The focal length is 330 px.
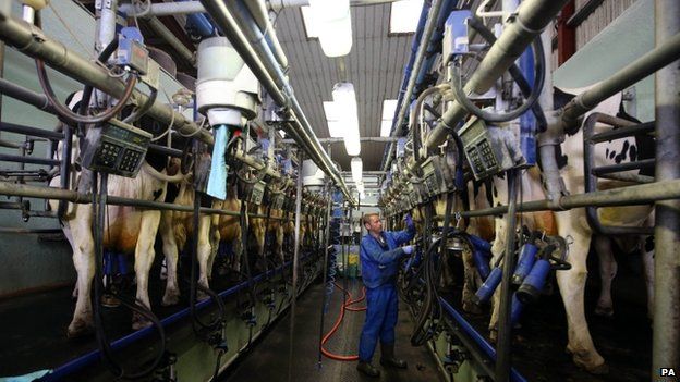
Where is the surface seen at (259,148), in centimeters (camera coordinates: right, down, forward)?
(-76, -40, 313)

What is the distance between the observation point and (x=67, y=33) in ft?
10.0

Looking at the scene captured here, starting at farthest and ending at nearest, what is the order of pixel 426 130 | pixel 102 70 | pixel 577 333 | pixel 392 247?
pixel 392 247 > pixel 426 130 > pixel 577 333 > pixel 102 70

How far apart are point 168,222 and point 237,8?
7.13ft

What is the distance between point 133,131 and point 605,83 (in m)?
1.94

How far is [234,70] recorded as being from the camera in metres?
1.79

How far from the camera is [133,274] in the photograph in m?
3.51

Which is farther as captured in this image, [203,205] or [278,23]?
[278,23]

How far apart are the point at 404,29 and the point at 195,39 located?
9.30 ft

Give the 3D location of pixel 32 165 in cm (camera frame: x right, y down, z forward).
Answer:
(-289, -24, 311)

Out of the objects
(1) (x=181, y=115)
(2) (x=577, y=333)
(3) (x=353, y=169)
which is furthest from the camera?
(3) (x=353, y=169)

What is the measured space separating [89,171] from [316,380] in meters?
2.63

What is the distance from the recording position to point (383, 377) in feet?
10.5

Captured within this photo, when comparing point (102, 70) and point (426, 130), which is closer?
point (102, 70)

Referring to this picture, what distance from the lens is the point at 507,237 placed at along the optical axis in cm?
127

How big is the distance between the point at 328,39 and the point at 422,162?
4.52ft

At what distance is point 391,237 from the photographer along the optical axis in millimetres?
3812

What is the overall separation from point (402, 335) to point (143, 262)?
3.38 meters

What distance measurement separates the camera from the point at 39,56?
1093mm

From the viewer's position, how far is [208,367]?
2713 millimetres

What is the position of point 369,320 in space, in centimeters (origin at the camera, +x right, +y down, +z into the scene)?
(30, 129, 329)

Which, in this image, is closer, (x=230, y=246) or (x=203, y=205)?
(x=203, y=205)

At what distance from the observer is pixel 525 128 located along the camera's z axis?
143 cm
